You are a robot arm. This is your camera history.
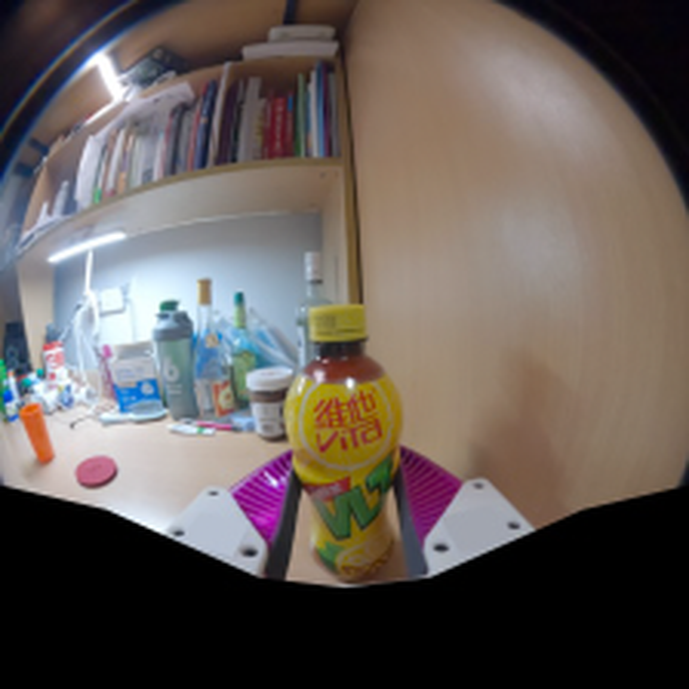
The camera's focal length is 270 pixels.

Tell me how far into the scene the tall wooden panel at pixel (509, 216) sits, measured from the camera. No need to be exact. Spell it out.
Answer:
Thirteen centimetres
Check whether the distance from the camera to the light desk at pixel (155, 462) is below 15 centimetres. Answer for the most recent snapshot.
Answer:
No
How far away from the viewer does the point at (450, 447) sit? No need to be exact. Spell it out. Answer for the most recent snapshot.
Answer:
Twenty-two centimetres
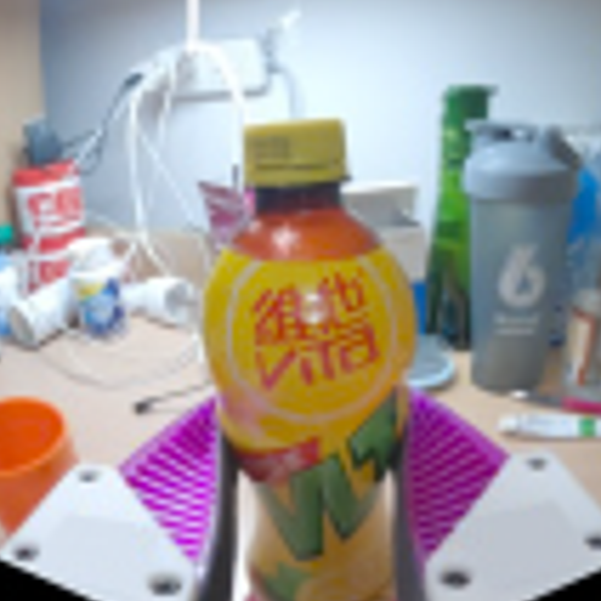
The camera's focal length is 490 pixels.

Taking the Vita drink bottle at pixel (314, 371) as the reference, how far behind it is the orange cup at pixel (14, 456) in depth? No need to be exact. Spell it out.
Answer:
Seventeen centimetres
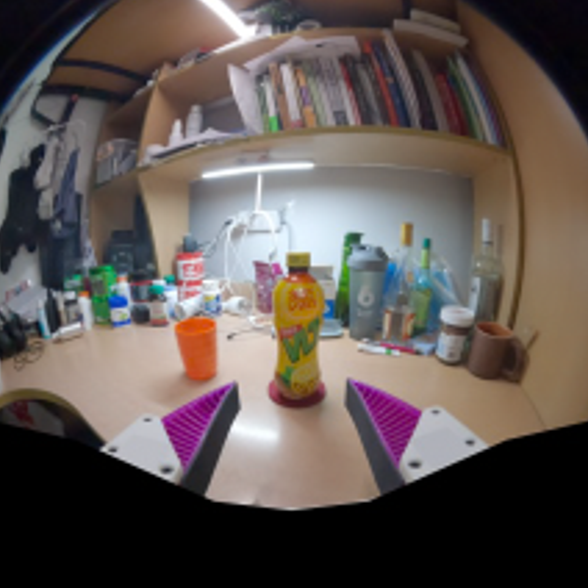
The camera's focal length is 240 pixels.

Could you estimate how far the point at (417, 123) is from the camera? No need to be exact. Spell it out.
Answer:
Thirty-four centimetres
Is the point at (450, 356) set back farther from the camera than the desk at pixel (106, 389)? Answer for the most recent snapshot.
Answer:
Yes
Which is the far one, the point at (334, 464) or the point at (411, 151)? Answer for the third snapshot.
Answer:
The point at (411, 151)
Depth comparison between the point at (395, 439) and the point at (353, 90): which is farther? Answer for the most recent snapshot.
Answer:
The point at (353, 90)
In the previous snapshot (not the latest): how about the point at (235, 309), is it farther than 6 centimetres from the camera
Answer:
Yes
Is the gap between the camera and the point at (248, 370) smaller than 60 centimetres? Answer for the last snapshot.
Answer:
Yes
